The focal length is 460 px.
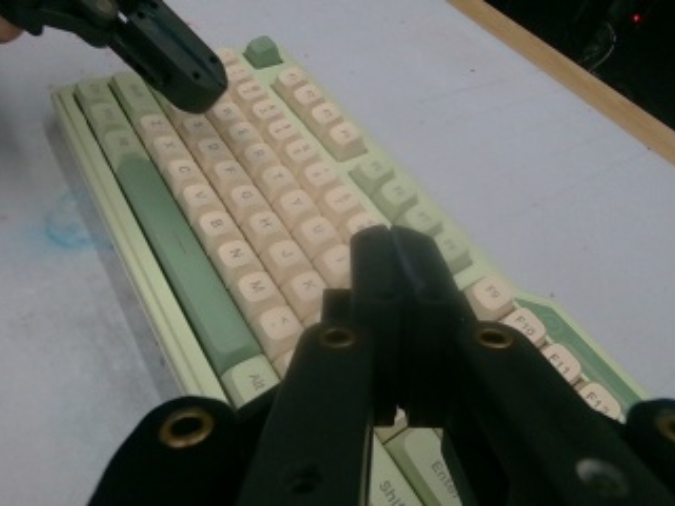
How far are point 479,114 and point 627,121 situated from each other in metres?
0.171

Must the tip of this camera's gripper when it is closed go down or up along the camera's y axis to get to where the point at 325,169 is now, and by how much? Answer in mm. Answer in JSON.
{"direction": "up", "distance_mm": 48}

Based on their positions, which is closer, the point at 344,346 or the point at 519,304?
the point at 344,346

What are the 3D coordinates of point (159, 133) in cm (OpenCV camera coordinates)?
(-9.0, -6.1, 23.5)

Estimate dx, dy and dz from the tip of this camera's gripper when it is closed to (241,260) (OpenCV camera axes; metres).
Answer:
(-0.052, -0.003, 0.081)

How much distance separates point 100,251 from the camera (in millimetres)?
220

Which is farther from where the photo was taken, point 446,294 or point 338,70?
point 338,70

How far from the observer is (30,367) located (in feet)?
0.596

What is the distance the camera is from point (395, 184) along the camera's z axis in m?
0.225

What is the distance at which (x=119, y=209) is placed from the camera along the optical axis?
0.688 feet

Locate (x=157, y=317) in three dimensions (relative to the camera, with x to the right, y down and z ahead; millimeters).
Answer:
(-71, 25, 183)

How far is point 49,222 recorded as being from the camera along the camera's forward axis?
0.226m

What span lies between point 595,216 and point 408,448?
0.738ft

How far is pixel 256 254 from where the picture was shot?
205 mm

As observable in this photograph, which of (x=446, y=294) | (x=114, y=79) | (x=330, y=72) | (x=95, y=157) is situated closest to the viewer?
(x=446, y=294)

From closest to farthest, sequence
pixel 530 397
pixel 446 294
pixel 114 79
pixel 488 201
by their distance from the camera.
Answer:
pixel 530 397 < pixel 446 294 < pixel 114 79 < pixel 488 201

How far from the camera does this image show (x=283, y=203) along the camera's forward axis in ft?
0.710

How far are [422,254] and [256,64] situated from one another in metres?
0.232

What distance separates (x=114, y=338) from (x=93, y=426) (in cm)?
3.7

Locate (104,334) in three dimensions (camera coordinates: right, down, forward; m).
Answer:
(-0.098, 0.034, 0.195)

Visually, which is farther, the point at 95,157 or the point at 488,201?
the point at 488,201

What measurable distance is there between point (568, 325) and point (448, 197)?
11.6 cm

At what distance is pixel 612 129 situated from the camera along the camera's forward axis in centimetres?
37.2

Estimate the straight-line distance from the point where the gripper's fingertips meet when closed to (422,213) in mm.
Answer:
110

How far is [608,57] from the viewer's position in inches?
65.69

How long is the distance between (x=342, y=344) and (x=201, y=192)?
160 millimetres

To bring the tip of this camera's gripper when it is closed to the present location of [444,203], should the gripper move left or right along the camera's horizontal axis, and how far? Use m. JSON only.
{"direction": "right", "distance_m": 0.054}
